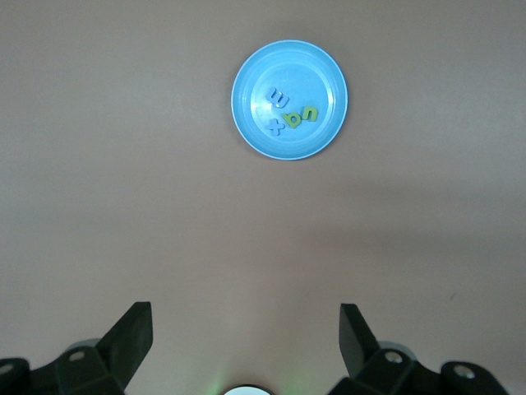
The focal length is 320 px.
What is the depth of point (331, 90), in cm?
55.3
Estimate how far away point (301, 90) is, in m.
0.561
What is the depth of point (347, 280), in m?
0.625
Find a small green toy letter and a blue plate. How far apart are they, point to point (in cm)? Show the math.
Small green toy letter: pixel (292, 118), depth ≈ 57.0 cm
Blue plate: pixel (289, 90), depth ≈ 56.2 cm
Offset in the image plane ≈ 4.8 cm
Depth offset = 57.0 − 56.2 = 0.8 cm
Straight-line distance = √(offset in the image plane² + depth offset²) = √(4.8² + 0.8²) = 4.9 cm
